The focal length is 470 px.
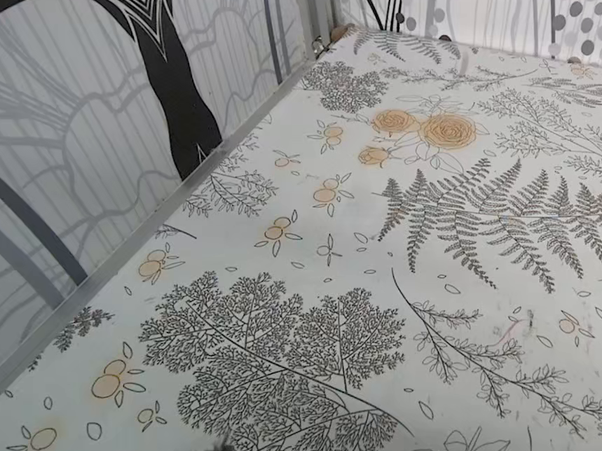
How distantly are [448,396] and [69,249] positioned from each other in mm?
237

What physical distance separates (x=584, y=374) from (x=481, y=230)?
9.1cm

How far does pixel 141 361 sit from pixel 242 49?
25.5cm

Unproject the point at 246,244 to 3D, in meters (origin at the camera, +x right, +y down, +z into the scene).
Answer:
(-0.025, 0.009, 0.277)

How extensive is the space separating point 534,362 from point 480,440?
41 mm

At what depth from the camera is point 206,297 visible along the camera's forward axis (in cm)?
25.7

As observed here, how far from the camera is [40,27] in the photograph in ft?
0.937

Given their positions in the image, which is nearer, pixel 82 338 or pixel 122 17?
pixel 82 338

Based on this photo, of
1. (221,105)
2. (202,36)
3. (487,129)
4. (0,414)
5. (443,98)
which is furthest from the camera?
(221,105)

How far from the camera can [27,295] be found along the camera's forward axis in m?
0.317

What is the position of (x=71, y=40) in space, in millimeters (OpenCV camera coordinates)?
(-114, -94, 300)

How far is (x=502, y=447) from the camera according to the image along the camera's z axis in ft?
0.575

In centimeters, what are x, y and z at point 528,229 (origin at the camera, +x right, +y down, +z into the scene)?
(12.6, 0.3, 24.4)

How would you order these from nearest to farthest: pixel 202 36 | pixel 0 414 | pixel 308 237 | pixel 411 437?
pixel 411 437 → pixel 0 414 → pixel 308 237 → pixel 202 36

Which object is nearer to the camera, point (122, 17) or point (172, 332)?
point (172, 332)

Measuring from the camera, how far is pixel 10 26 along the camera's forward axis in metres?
0.275

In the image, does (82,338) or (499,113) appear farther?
(499,113)

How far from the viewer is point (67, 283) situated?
1.098 feet

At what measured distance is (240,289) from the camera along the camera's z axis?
0.841 feet

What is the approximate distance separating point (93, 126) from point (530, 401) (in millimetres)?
279

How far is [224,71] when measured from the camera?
0.400 metres

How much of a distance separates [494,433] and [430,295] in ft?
0.224

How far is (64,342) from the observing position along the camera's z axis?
25.6 centimetres
